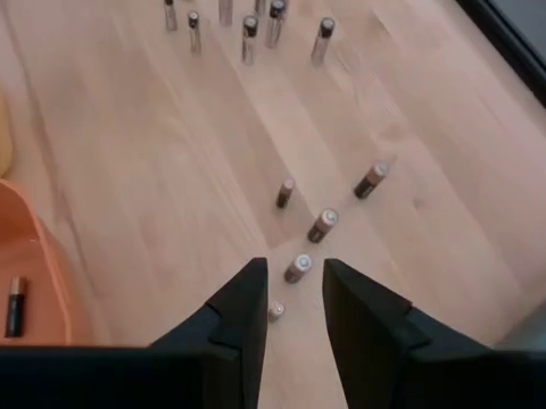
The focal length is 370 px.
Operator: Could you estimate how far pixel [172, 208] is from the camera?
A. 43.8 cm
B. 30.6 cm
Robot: B
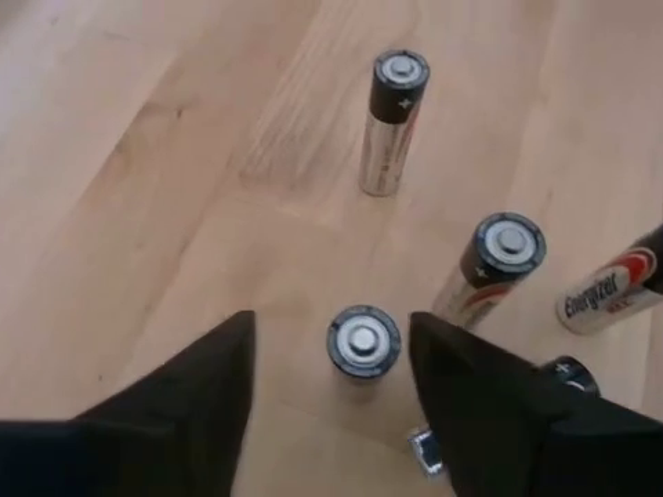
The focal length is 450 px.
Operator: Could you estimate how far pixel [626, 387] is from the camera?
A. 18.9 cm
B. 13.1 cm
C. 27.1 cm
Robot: B
